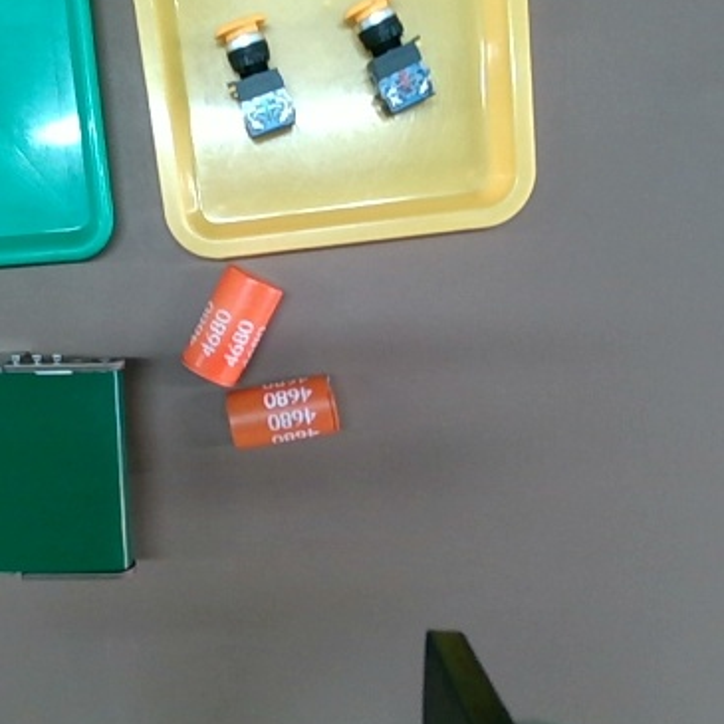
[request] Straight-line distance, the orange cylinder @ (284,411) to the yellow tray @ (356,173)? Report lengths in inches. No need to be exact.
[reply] 7 inches
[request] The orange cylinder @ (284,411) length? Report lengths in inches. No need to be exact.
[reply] 3 inches
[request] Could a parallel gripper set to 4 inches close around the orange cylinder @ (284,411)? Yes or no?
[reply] Yes
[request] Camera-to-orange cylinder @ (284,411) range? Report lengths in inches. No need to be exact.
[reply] 22 inches
